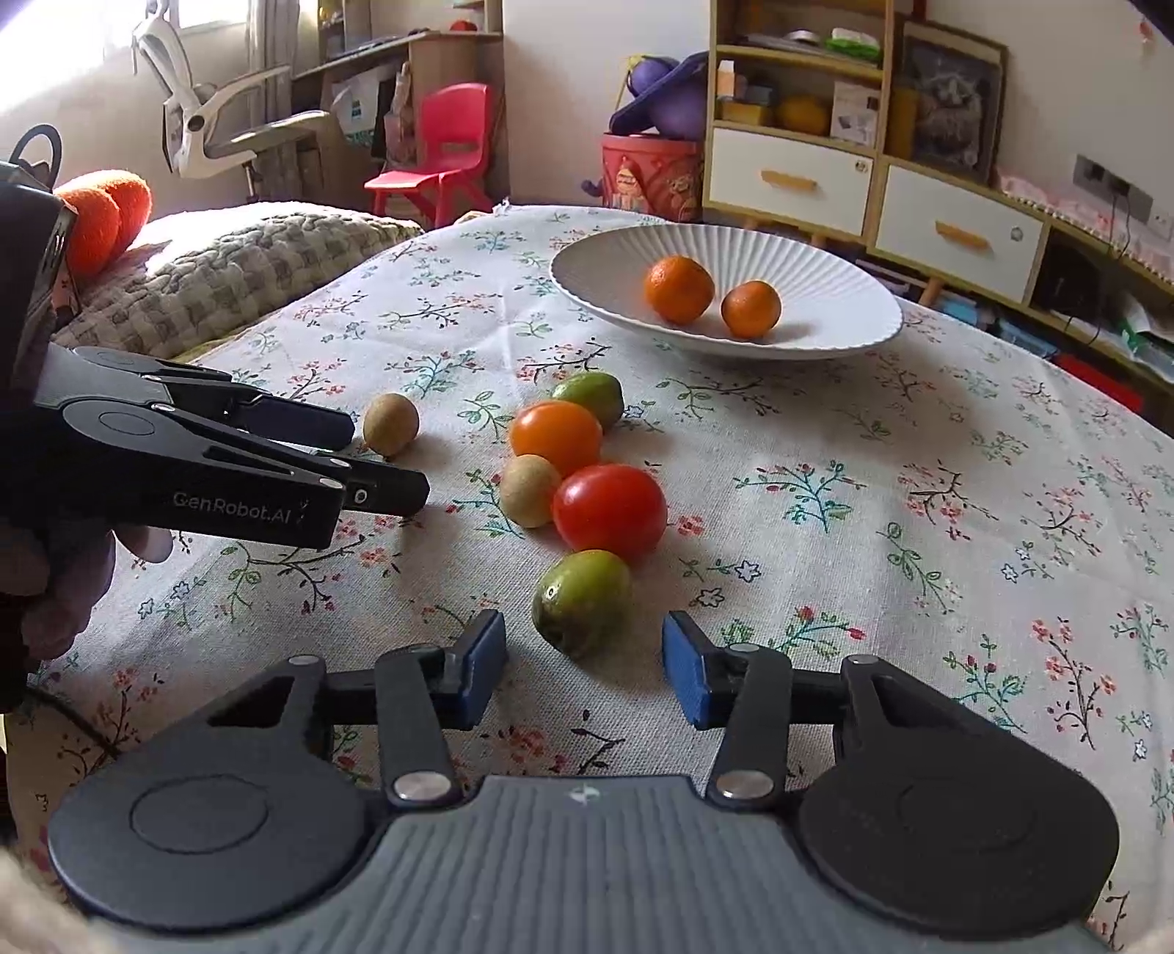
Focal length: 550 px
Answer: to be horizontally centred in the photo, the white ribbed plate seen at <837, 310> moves left.
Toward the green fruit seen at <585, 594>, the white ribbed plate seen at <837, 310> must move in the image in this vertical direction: down.
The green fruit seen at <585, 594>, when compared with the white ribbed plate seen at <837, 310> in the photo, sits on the left.
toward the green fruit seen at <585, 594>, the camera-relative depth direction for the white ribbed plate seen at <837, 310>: closer
